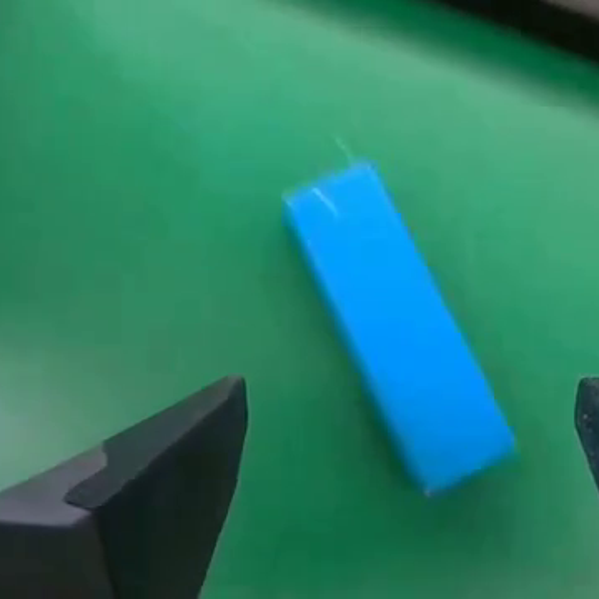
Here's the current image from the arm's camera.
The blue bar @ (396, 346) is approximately 2.3 centimetres in width.
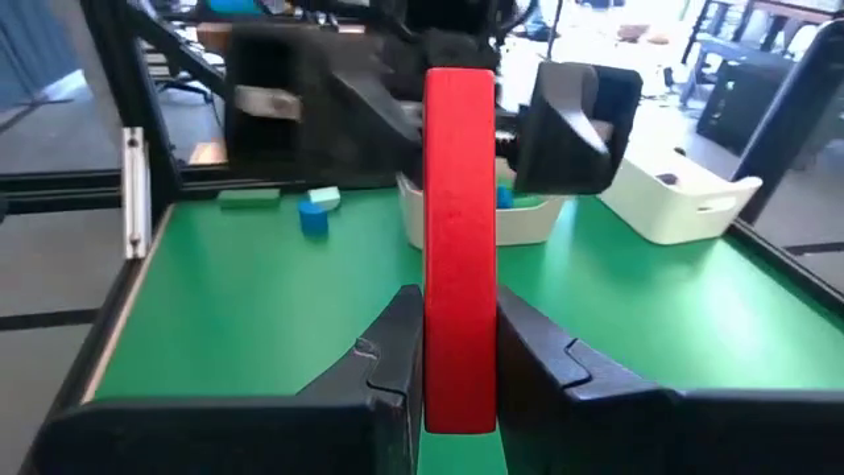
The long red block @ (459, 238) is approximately 1.5 centimetres in width.
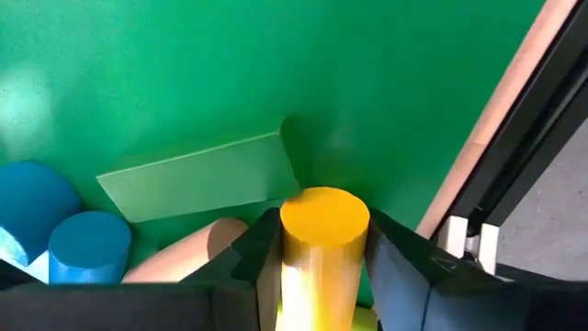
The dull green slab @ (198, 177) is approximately 2.4 centimetres in width.
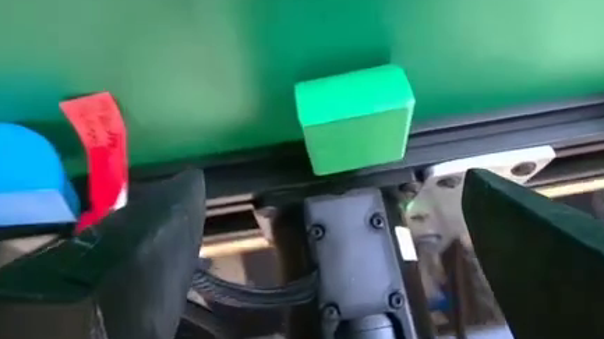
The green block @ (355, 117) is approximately 3.5 centimetres in width.
